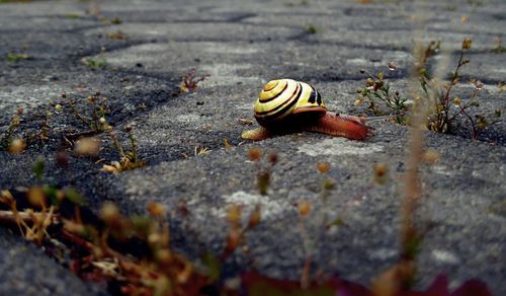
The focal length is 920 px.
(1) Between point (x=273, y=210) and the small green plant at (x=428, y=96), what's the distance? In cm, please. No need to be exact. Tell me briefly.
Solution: Just about 8 cm.
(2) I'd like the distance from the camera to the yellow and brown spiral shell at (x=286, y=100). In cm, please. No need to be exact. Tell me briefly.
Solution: Close to 29 cm.
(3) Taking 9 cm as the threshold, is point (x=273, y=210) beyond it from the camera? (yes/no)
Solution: yes
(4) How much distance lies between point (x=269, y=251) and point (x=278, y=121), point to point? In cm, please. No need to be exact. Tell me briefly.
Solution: Approximately 8 cm.
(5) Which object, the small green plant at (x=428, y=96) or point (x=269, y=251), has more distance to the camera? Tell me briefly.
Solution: The small green plant at (x=428, y=96) lies farther out.
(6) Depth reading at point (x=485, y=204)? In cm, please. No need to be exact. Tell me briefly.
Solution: Point (x=485, y=204) sits about 23 cm away.
